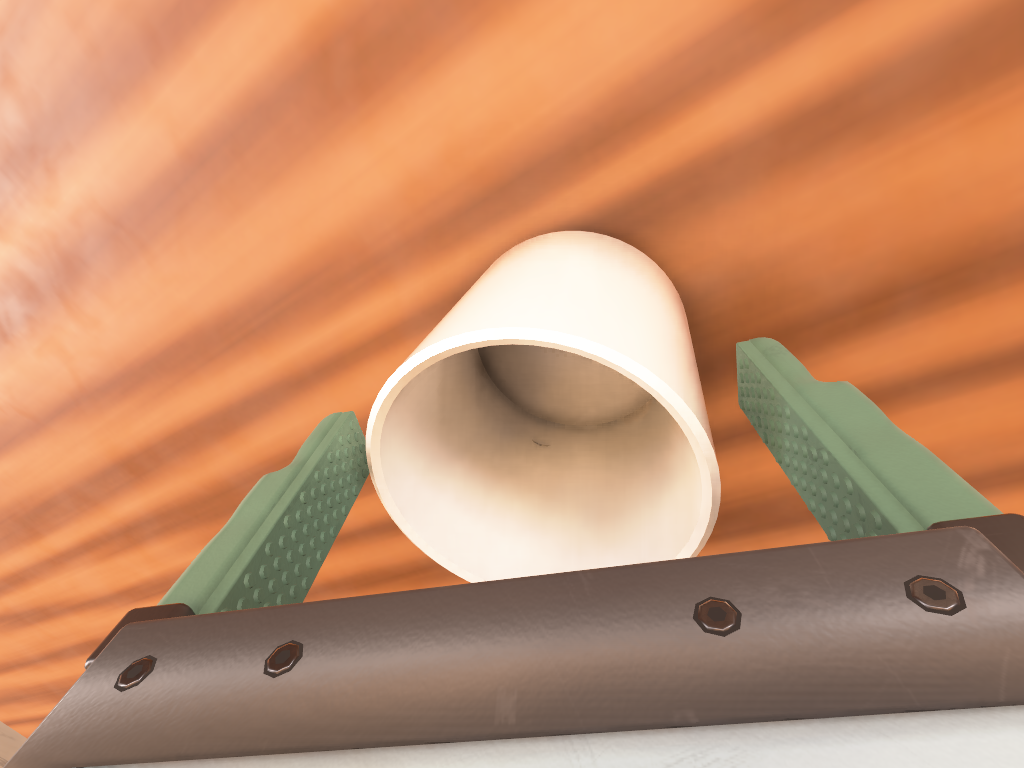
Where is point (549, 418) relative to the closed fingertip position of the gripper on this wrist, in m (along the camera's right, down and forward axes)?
(0.008, 0.008, 0.069)

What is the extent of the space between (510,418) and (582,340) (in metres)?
0.111

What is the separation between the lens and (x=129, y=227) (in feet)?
0.744

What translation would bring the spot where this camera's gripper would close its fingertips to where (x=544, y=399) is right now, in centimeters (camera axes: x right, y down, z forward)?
(0.5, 0.0, 6.5)

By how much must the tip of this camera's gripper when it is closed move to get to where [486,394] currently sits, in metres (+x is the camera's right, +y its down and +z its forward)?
(-0.019, -0.003, 0.058)

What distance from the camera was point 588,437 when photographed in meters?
0.212

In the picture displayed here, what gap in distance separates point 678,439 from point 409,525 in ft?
0.281

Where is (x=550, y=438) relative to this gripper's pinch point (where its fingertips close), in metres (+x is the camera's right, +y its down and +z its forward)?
(0.008, 0.016, 0.061)

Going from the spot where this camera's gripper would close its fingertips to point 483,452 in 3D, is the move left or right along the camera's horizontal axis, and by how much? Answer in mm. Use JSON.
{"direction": "left", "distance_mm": 19}

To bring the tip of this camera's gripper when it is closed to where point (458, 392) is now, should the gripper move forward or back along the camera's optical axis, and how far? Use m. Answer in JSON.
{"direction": "forward", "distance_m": 0.039}

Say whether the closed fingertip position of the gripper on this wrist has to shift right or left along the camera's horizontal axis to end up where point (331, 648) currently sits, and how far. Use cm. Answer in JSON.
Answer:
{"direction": "left", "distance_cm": 3.0}

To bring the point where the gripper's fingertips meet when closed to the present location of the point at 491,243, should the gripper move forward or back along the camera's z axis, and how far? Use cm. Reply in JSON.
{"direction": "forward", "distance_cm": 4.2}

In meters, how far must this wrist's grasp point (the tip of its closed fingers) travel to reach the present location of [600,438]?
0.064

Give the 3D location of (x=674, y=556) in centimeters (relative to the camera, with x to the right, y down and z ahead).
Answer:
(4.2, 4.4, 13.3)

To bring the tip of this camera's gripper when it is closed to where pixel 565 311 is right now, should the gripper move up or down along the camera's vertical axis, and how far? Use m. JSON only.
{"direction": "up", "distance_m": 0.023}

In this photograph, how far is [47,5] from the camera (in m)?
0.186

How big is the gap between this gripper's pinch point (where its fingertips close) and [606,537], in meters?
0.048

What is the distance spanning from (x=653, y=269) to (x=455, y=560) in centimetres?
11.2

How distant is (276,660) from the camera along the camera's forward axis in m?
0.062

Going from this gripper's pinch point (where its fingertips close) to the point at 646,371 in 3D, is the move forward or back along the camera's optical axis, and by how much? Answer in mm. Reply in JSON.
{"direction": "back", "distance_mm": 46}
